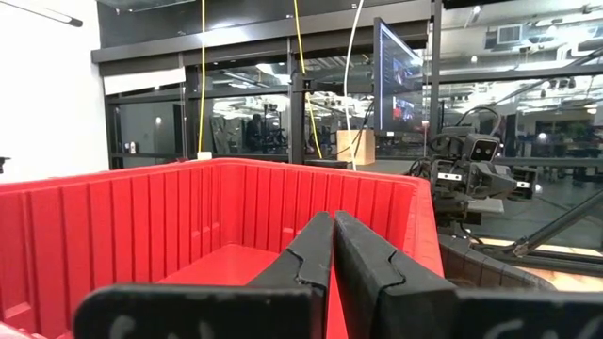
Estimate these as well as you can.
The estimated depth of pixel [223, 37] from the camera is 2.9 m.
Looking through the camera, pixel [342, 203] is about 0.6 m away.
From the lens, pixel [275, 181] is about 0.7 m away.
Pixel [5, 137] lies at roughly 2.8 m from the camera.
